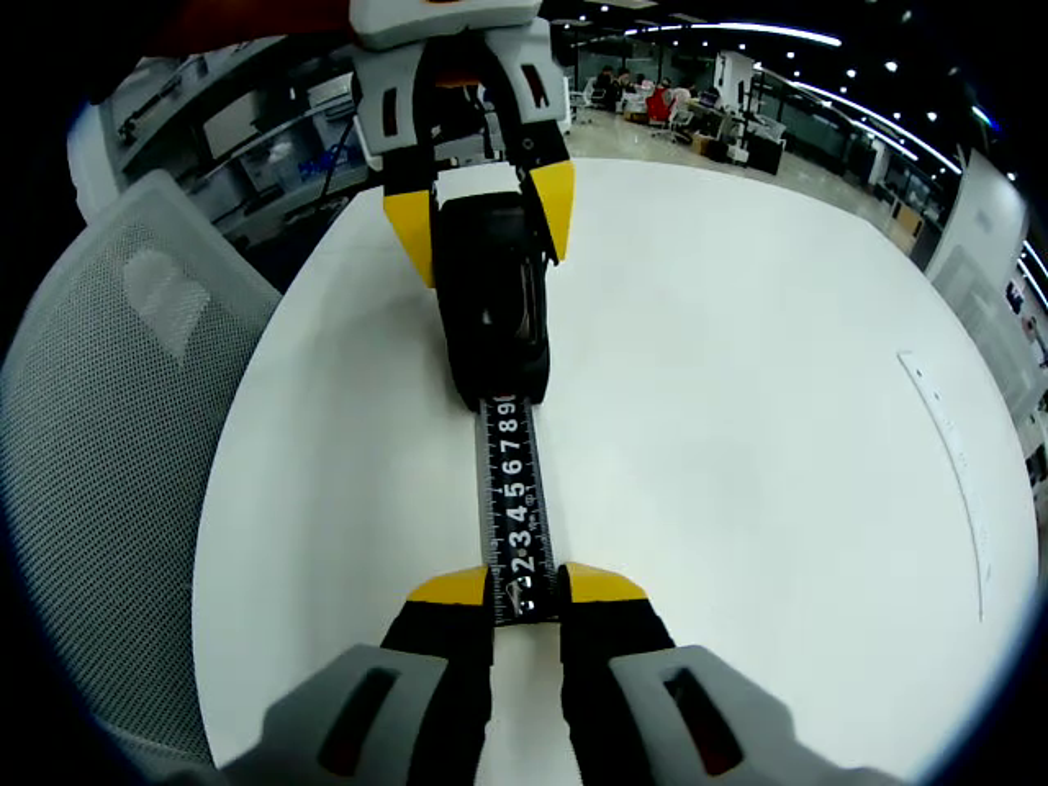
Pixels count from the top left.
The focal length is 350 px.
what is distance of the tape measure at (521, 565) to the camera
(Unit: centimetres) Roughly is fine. 11 centimetres.
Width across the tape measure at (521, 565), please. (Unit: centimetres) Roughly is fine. 2 centimetres.
